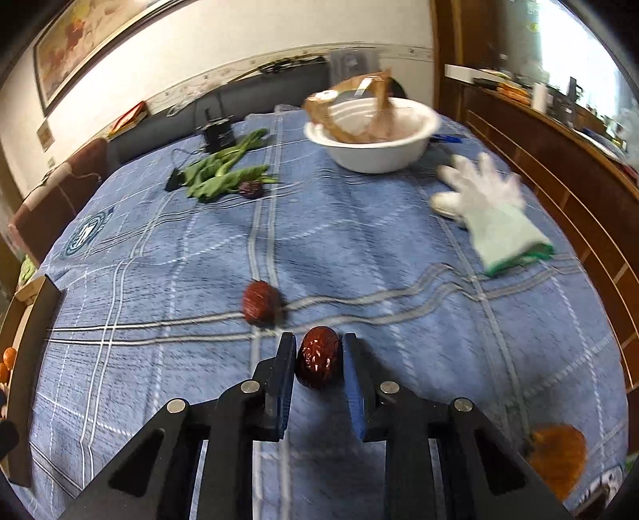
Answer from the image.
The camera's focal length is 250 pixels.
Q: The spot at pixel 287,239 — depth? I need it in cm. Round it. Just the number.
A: 19
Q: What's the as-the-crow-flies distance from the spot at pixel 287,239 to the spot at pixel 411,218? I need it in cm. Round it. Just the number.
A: 10
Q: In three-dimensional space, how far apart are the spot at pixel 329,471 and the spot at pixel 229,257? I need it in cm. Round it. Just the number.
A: 16
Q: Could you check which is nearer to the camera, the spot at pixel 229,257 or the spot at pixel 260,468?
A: spot at pixel 260,468
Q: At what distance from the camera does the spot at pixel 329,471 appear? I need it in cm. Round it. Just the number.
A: 9
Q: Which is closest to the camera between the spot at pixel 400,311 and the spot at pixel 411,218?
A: spot at pixel 400,311
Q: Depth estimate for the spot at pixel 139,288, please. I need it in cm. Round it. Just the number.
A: 18
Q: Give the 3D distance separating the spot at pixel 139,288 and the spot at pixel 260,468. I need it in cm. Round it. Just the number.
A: 18
